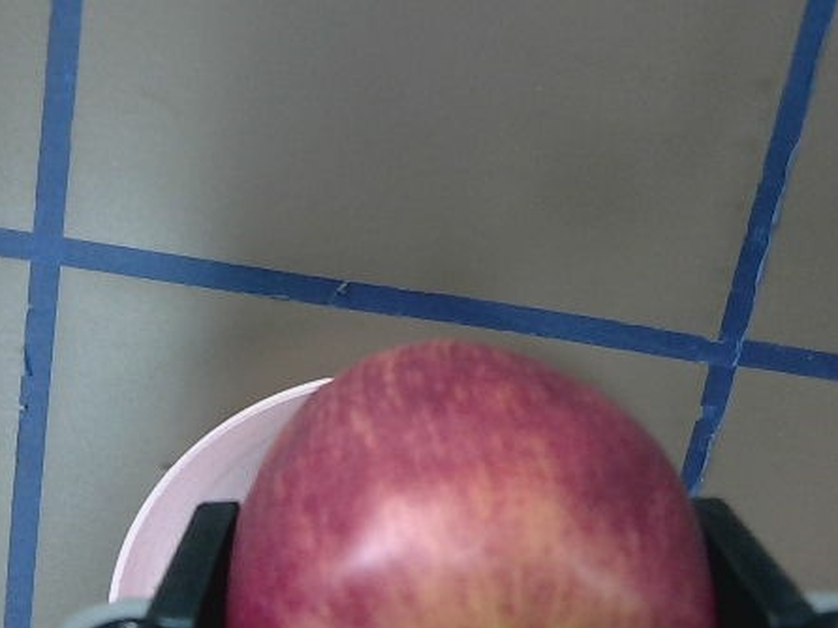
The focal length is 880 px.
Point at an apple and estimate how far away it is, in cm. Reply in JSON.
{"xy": [468, 595], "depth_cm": 11.1}
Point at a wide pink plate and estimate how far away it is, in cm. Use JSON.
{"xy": [218, 471], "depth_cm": 29.5}
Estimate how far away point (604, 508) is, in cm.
11.9
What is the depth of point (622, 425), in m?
0.140
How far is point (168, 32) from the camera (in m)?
0.281
